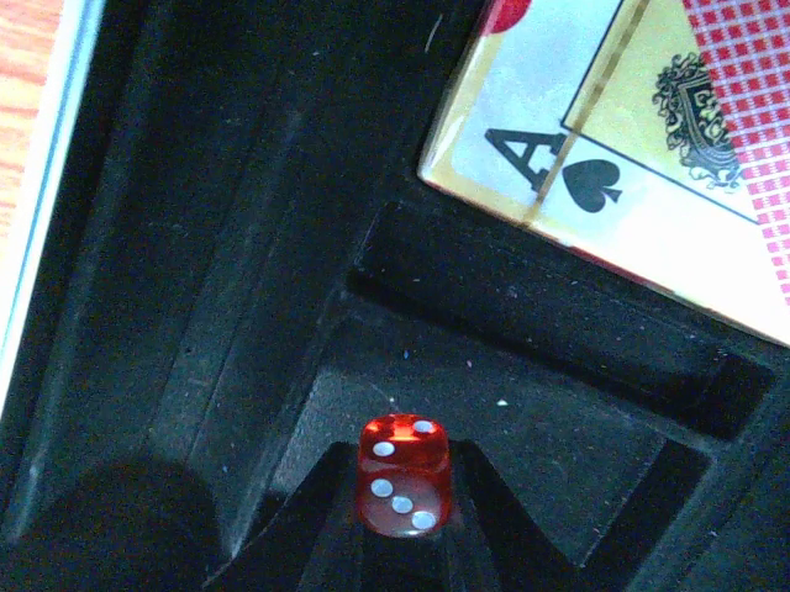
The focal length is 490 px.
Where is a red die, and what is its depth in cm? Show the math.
Location: (404, 498)
Edge pixels: (403, 415), (403, 537)
Apparent size = 537 − 415 = 122 px
True size ≈ 2.1 cm
Distance from the camera = focal length × true size / apparent size = 490 × 2.1 / 122 = 8.4 cm
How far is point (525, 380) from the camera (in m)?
0.11
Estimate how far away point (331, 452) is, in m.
0.08
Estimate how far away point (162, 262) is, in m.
0.10
